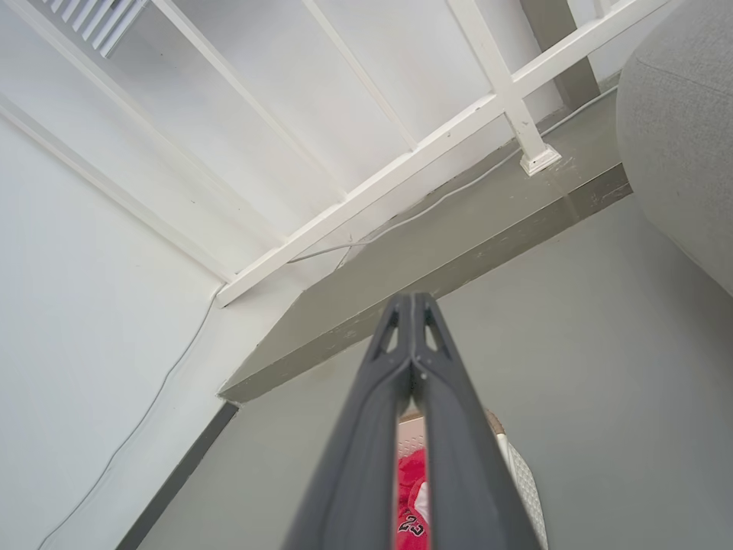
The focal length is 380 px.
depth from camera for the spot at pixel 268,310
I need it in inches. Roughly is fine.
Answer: 44 in
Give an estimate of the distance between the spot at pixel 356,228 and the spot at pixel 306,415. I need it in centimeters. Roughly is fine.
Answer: 53 cm
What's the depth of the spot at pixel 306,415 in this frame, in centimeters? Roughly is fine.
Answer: 88 cm
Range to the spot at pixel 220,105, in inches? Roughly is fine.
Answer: 38 in
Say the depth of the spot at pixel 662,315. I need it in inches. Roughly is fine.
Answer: 19 in
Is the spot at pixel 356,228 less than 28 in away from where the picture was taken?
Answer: no
